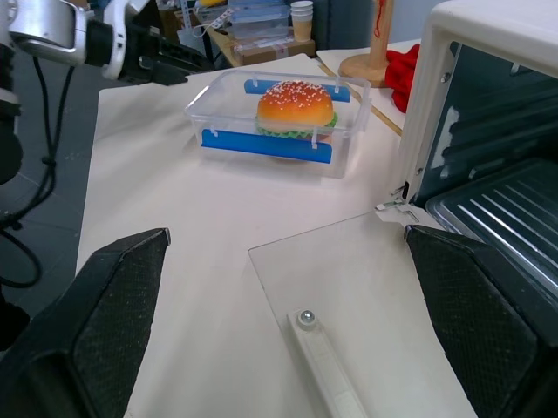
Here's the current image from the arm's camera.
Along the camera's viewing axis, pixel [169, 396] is 22.5 centimetres out.
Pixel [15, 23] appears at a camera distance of 32.9 centimetres.
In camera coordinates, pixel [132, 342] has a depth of 7.4 centimetres.
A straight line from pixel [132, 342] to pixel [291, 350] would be 18.9 centimetres long.
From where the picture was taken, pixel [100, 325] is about 6.2 centimetres away.
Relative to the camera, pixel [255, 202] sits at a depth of 36.5 centimetres.
